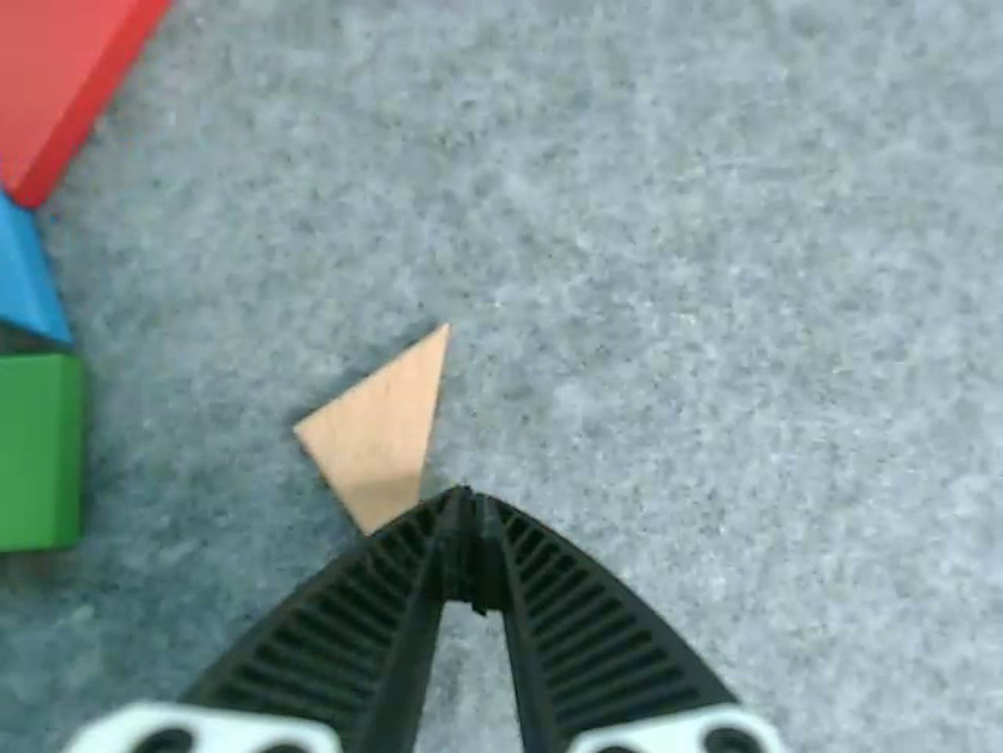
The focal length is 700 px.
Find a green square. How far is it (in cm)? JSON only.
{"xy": [39, 385], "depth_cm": 12.8}
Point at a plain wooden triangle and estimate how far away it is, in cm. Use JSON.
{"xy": [367, 438], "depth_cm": 12.9}
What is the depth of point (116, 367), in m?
0.138
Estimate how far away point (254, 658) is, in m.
0.082
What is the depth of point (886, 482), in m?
0.139
